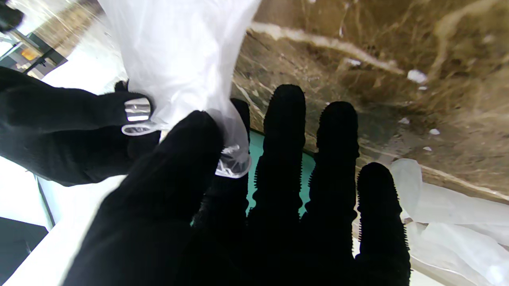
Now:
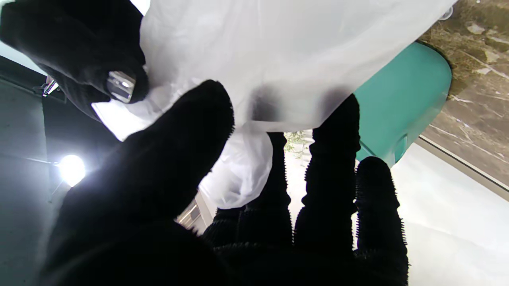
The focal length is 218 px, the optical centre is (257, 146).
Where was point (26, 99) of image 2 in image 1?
out of view
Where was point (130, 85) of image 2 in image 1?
moved
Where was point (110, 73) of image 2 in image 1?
moved
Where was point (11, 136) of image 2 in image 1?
out of view
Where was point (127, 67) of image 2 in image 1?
moved
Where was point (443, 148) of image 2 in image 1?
hidden
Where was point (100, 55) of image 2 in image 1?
moved
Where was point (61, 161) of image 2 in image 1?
out of view
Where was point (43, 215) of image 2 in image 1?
out of view
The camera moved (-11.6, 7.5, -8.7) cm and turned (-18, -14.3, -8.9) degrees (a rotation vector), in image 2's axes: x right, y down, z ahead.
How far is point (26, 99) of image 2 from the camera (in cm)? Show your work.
Match in image 1: out of view, so can't triangulate
Depth by eye ≈ 246.7 cm
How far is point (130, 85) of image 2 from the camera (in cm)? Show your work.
Match in image 1: it moved, so can't triangulate
Depth by eye ≈ 9.5 cm
